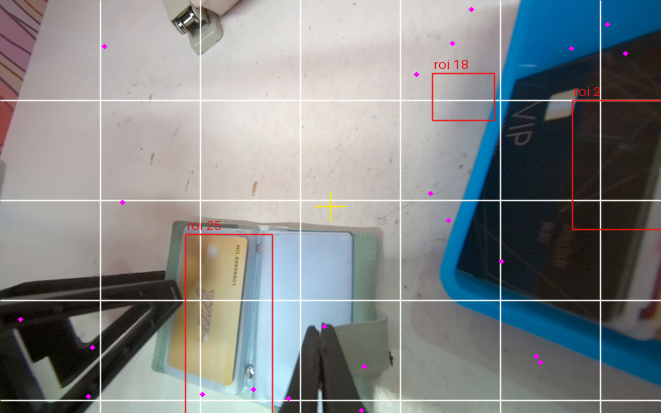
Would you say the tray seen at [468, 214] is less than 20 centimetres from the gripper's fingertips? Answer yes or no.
yes
